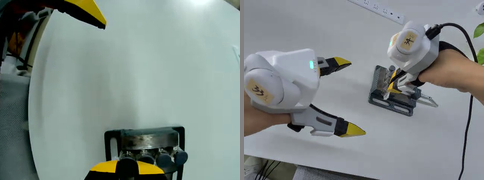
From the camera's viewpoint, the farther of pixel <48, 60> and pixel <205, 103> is pixel <48, 60>.
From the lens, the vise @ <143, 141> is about 13.1 centimetres away.
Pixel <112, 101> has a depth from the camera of 19.0 centimetres.
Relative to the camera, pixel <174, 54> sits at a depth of 20.3 centimetres.
